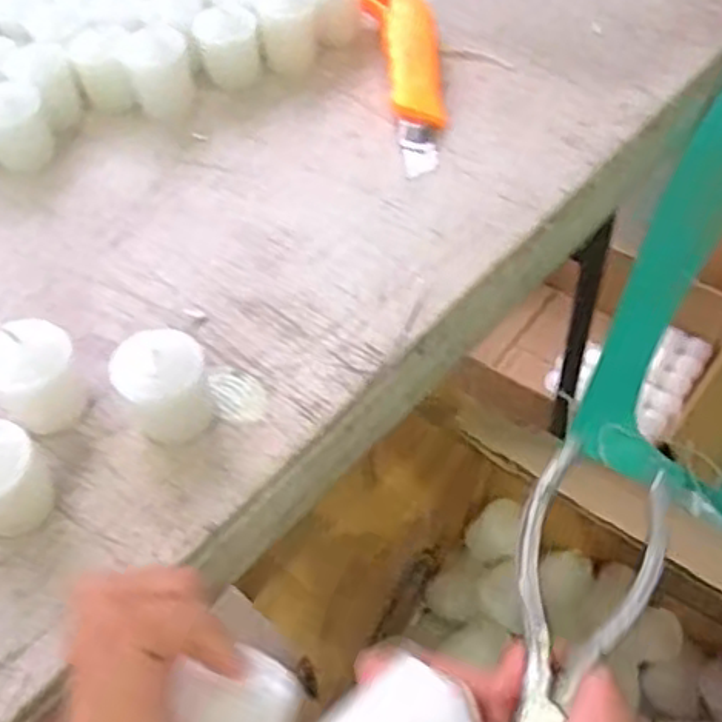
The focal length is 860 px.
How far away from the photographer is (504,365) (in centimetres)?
132.6

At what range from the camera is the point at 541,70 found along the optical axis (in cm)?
54.9

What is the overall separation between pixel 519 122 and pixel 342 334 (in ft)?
0.633

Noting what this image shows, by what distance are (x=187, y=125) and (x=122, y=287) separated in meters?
0.138

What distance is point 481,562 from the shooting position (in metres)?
0.585

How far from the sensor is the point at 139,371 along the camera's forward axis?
13.91 inches

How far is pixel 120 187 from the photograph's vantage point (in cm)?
50.6

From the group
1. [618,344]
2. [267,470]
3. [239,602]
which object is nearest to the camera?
[267,470]

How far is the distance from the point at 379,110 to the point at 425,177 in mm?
67

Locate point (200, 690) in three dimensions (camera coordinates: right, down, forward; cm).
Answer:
(-4.4, 9.1, 23.5)

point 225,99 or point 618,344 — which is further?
point 618,344

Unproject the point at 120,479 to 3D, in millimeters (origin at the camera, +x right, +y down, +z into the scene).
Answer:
(-107, 53, 382)

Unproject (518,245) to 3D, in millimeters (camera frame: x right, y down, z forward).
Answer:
(84, -62, 458)

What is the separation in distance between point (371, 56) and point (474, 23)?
0.080 m

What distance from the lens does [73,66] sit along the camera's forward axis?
0.528 meters

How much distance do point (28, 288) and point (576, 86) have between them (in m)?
0.347

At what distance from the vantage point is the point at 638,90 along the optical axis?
1.732 feet

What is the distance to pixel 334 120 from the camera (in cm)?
52.9

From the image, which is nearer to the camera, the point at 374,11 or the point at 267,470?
the point at 267,470

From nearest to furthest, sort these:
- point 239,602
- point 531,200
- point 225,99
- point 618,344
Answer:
point 239,602, point 531,200, point 225,99, point 618,344

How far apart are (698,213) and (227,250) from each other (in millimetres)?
345

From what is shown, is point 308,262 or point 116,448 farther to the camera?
point 308,262

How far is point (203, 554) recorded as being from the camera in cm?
36.4
